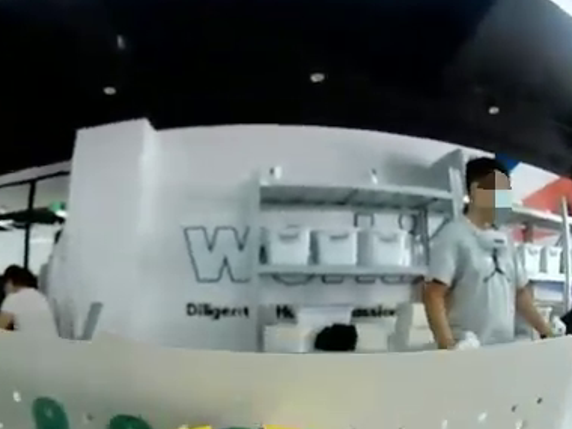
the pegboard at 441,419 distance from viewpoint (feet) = 0.4
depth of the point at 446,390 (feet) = 0.4
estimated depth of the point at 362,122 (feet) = 9.2
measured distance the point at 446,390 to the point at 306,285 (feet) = 8.2
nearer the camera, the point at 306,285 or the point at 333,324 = point at 333,324
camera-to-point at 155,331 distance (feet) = 7.9
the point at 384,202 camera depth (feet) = 8.3
